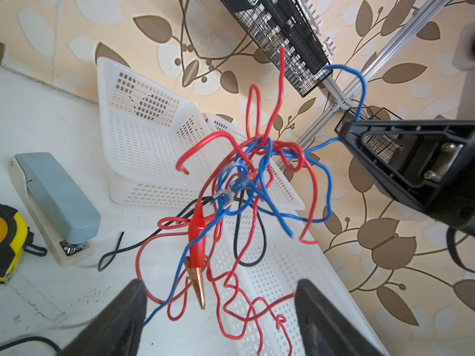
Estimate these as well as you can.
If you stood in front of the camera facing into its lens, which hand would be on the side of the blue-grey stapler: left or right?
right
As the wrist camera sees it, which direction, left or right, brings the gripper toward contact with the blue-grey stapler?
left
